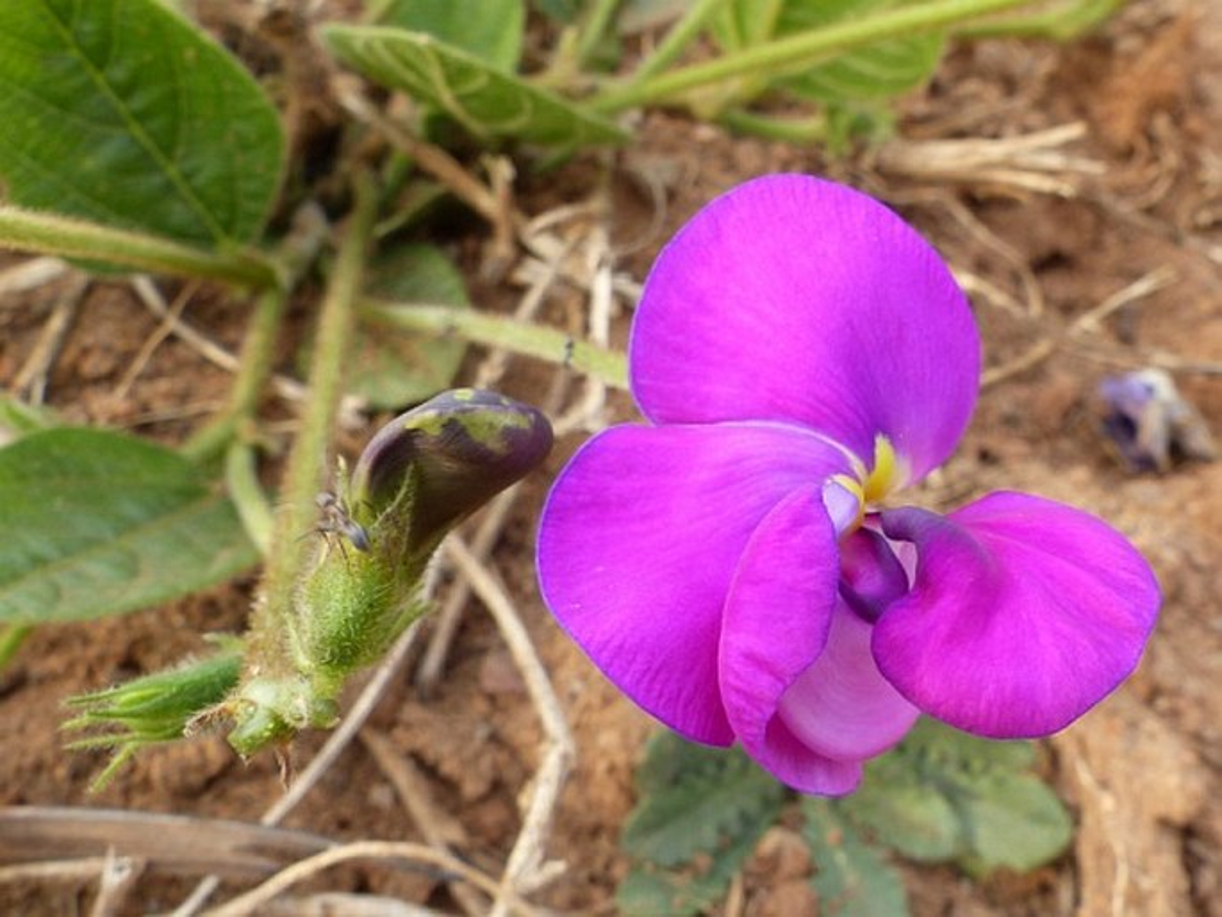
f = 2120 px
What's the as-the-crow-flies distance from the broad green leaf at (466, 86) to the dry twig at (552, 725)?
The 3D distance between the broad green leaf at (466, 86) and the dry twig at (552, 725) comes to 3.4 cm.

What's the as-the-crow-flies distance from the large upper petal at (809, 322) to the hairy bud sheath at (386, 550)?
The 3D distance between the large upper petal at (809, 322) and the hairy bud sheath at (386, 550) comes to 1.8 cm.

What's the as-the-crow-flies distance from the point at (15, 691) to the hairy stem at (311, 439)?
The 3D distance between the point at (15, 691) and the hairy stem at (311, 439) comes to 1.9 cm.

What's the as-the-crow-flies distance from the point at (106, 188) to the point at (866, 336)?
The 3D distance between the point at (106, 188) and the point at (866, 336) comes to 4.5 cm.

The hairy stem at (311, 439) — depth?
The hairy stem at (311, 439) is at a depth of 9.8 cm.

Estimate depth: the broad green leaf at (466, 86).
The range from the camera to the broad green leaf at (466, 86) is 10.9 cm.

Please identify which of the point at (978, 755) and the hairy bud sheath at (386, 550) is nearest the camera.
The nearer to the camera, of the point at (978, 755) and the hairy bud sheath at (386, 550), is the hairy bud sheath at (386, 550).

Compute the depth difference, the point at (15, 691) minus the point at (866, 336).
How much farther the point at (15, 691) is than the point at (866, 336) from the camera: 2.1 cm.

